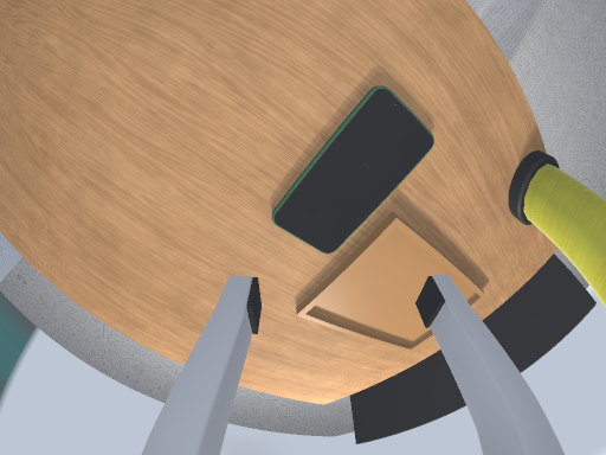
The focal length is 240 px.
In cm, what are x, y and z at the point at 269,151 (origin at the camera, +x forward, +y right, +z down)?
(17.8, -2.6, -5.9)

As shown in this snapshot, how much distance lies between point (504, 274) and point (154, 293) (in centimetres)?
50.1

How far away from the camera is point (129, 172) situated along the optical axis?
0.179 m

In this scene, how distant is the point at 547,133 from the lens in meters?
0.718

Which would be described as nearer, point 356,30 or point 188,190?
point 356,30

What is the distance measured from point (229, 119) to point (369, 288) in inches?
8.71

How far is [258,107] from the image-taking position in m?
0.159

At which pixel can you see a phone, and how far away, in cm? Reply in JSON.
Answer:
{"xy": [354, 172], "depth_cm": 18.0}

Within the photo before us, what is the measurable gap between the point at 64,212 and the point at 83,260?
0.077 meters

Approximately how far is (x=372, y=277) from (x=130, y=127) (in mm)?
280

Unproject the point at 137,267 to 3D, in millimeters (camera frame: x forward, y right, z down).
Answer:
(241, -200, 48)

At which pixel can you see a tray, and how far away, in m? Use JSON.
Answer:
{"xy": [385, 288], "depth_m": 0.259}

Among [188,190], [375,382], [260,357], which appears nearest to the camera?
[188,190]

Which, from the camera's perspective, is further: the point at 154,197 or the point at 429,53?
the point at 154,197

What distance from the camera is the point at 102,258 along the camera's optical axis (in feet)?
0.769

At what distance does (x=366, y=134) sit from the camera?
16.4 cm

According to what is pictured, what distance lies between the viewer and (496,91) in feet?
0.470

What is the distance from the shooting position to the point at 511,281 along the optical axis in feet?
0.924

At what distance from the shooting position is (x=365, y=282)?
25.2 centimetres
